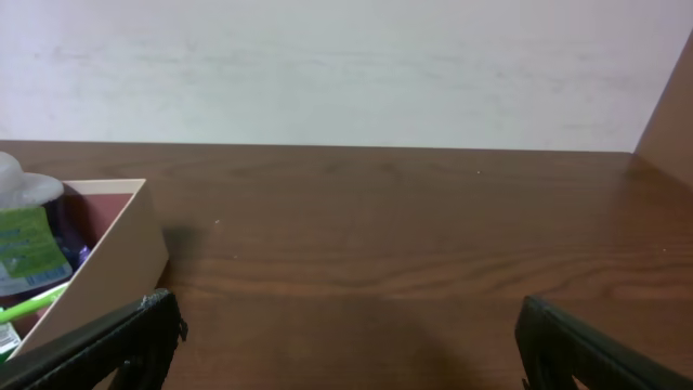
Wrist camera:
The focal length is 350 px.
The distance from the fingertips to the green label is 0.316 m.
